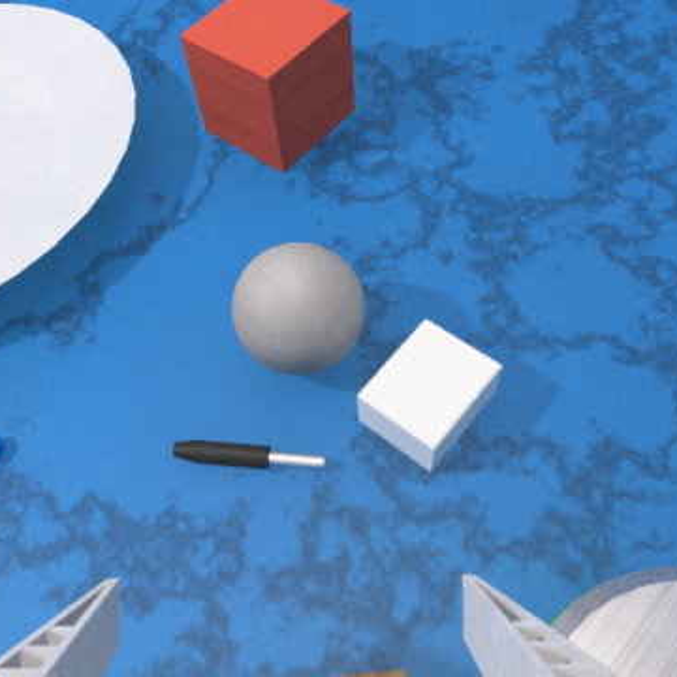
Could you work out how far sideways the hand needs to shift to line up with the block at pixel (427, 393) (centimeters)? Something like 4 centimeters to the right.
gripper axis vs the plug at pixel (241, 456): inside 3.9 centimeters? Yes
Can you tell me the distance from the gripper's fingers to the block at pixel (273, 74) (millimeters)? Distance is 181 millimeters.
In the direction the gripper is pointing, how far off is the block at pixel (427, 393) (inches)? 2 inches along the approach axis.
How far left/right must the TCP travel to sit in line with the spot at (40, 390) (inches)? It's 3 inches to the left.
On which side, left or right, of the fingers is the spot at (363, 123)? Confirmed: right.
